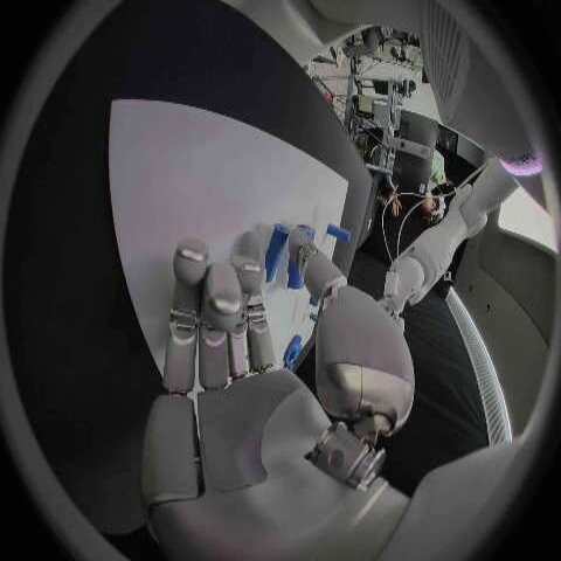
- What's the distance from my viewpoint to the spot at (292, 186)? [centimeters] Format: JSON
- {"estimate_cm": 16.4}
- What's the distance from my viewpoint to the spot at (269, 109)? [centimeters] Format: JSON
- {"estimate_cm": 10.6}
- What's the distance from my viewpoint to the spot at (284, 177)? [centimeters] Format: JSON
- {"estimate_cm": 14.8}
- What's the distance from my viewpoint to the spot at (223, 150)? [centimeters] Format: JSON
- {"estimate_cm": 9.2}
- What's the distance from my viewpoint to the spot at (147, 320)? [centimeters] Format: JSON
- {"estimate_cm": 8.7}
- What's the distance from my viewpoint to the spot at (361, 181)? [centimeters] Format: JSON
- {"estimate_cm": 41.6}
